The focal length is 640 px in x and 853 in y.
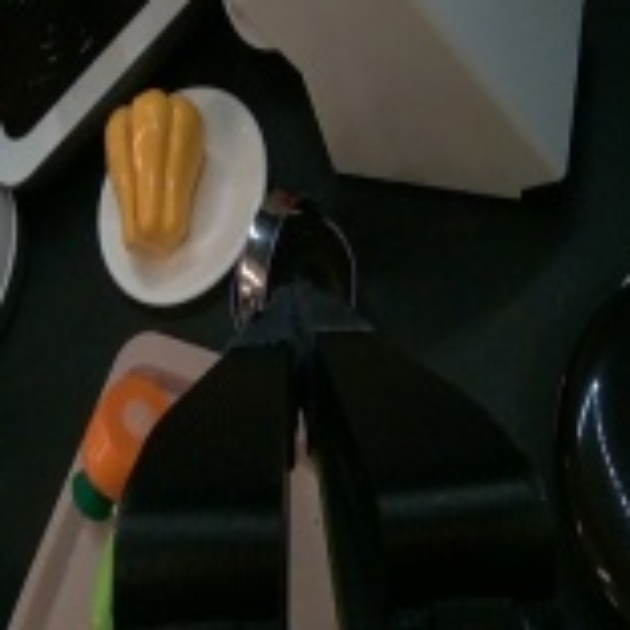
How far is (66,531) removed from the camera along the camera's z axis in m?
0.291

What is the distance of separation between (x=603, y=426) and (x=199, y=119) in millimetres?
202

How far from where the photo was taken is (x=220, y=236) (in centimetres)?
31.2

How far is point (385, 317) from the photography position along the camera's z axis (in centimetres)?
28.6

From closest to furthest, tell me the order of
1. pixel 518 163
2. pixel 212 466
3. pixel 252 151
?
pixel 212 466 < pixel 518 163 < pixel 252 151

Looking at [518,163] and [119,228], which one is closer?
[518,163]

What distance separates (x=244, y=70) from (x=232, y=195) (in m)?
0.070

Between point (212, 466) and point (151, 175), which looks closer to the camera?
point (212, 466)

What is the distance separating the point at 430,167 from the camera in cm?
28.3

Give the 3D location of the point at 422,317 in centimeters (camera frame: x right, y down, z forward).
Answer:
(4.6, 0.0, 28.2)

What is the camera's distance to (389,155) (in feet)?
0.934

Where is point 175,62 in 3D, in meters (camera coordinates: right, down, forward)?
(-0.082, -0.111, 0.360)

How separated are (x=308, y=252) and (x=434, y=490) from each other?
211 mm

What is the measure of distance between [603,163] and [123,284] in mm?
230

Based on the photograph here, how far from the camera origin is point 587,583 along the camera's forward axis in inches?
9.47

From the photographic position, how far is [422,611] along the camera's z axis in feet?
0.245

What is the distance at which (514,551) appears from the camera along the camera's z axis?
0.075 meters

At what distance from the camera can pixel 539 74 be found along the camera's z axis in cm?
25.8

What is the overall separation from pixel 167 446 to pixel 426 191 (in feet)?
0.768

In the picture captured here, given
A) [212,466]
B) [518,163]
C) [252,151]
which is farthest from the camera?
[252,151]

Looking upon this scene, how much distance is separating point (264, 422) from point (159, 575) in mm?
24

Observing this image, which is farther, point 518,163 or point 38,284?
point 38,284

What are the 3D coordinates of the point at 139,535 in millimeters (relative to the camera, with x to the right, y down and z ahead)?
(-20, 19, 72)
